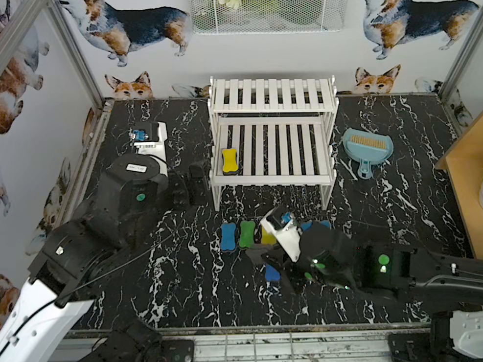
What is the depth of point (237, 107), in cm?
83.5
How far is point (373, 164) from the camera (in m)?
1.053
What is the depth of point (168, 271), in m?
0.877
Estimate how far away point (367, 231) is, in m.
0.938
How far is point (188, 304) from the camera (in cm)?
83.1
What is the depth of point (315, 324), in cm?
80.2
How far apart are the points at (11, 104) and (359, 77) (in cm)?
99.4
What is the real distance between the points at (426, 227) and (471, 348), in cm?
36.8
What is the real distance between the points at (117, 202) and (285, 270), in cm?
33.0
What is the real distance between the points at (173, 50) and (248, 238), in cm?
60.9
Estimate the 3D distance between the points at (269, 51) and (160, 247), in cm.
64.5
